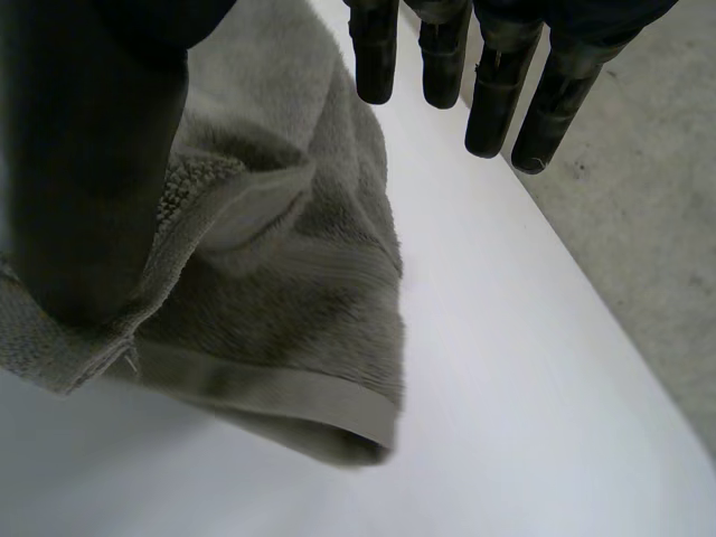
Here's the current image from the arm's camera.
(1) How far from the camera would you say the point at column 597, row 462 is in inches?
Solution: 15.4 inches
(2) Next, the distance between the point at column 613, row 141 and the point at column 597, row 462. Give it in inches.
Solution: 15.7 inches
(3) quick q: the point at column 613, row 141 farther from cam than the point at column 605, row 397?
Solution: yep
